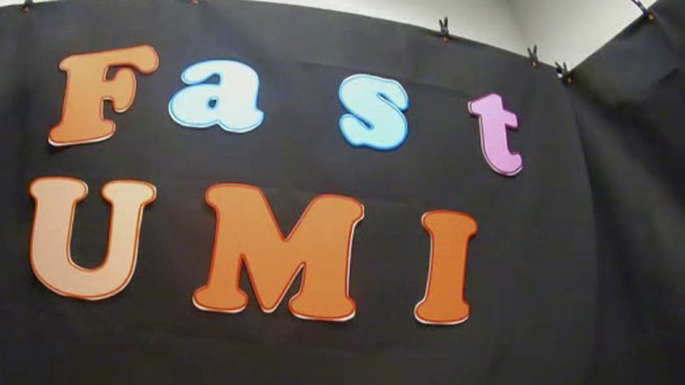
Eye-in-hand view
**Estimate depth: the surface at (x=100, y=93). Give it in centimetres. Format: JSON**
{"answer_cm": 92.0}

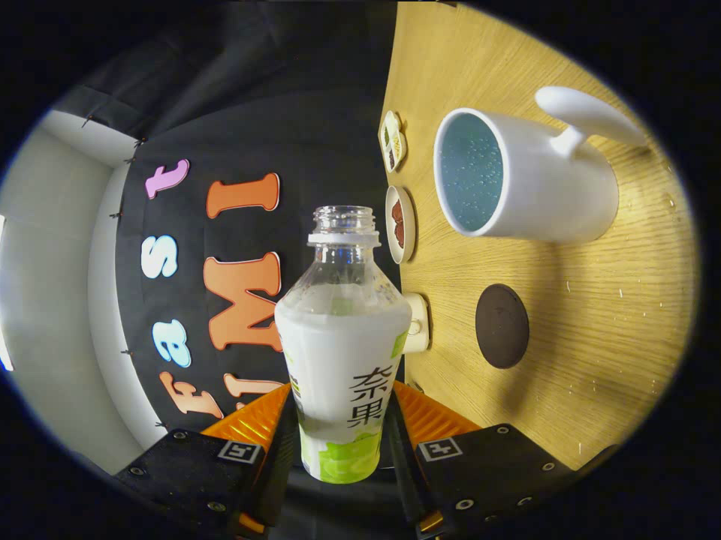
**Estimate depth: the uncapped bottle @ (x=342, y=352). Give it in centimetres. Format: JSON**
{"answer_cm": 8.6}

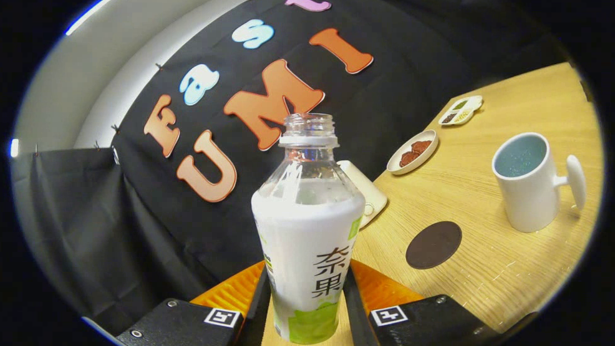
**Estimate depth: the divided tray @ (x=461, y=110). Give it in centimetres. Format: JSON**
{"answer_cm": 49.6}

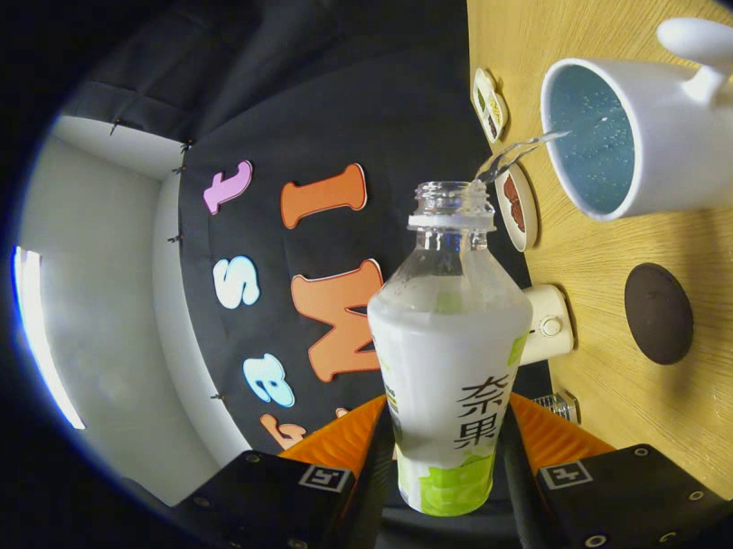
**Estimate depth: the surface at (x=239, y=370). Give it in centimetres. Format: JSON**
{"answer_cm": 103.5}

